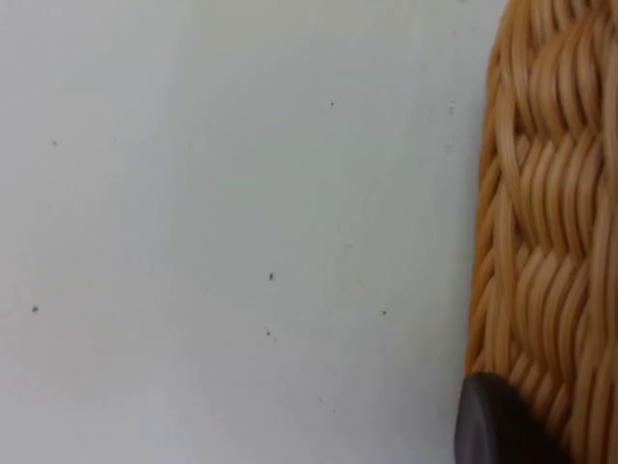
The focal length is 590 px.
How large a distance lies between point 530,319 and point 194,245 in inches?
3.07

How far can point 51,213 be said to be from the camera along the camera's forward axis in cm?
12.7

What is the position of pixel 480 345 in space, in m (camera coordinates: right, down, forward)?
(0.044, 0.027, 0.155)

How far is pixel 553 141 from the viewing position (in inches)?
5.03

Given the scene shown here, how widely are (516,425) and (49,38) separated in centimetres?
11.4

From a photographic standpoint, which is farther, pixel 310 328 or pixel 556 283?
pixel 310 328

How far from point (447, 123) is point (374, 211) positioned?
0.105 feet

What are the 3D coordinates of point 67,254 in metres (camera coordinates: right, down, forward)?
(-0.053, 0.003, 0.129)

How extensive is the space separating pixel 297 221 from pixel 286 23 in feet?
0.157

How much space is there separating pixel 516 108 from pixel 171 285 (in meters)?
0.090

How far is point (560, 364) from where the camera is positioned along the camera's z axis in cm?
12.4

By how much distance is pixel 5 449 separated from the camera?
0.130 m

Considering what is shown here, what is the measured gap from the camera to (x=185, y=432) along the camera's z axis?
0.484ft

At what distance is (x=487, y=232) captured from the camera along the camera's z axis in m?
0.150

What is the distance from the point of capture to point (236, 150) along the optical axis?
0.467 feet

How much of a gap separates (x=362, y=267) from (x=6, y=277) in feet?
0.276

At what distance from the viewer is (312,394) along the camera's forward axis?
6.20 inches

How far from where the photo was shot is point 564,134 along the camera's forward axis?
126mm

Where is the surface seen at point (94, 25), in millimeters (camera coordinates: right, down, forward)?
(-46, -45, 125)

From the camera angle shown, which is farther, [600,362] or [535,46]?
[535,46]
